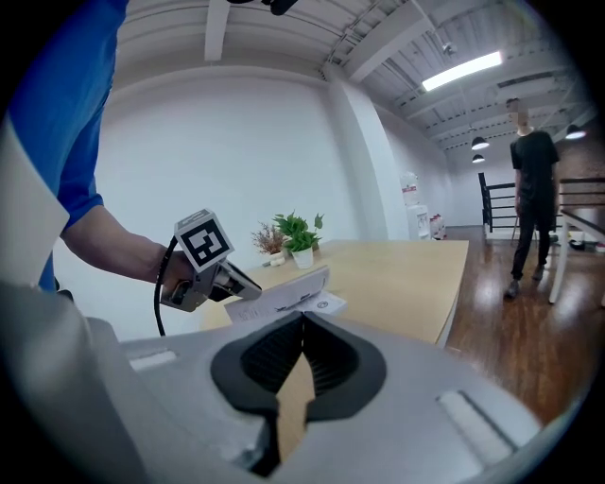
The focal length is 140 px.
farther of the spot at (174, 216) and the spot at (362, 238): The spot at (362, 238)
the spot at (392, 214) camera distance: 4.5 feet
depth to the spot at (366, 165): 4.2 feet
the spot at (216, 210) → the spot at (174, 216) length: 0.9 feet
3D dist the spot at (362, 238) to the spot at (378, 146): 3.5 feet
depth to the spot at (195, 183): 2.6 feet
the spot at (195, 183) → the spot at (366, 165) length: 5.0 feet
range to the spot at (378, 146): 4.2 feet
